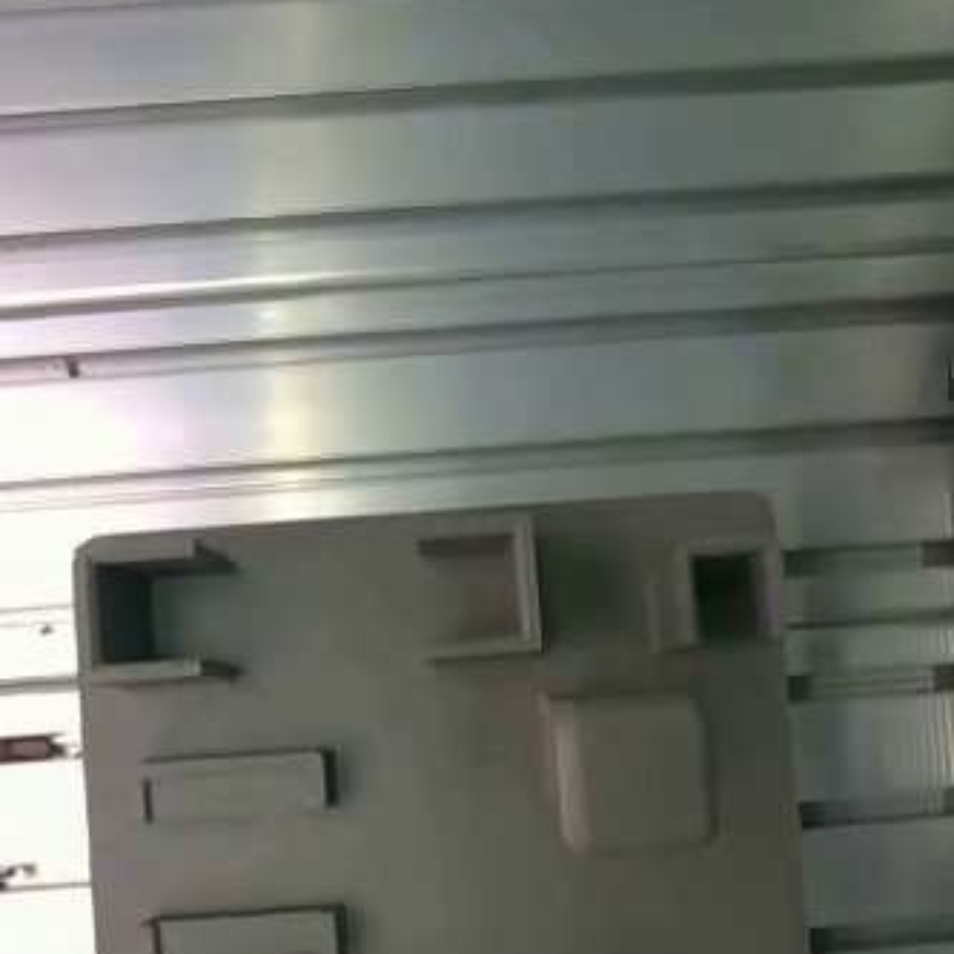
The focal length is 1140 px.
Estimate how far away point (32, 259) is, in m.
0.36
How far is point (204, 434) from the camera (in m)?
0.36
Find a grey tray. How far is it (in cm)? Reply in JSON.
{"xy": [416, 803], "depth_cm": 34.7}
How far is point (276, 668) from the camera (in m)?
0.35
